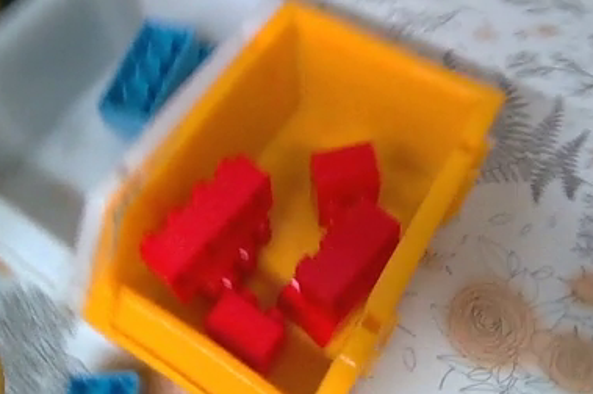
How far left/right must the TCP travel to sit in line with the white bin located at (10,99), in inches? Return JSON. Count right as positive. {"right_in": -6.1}
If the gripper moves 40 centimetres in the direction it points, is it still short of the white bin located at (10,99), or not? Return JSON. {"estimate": false}
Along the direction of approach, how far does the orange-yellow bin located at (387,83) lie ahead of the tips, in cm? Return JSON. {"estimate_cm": 21.4}
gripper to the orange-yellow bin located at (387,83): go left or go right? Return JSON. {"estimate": "right"}
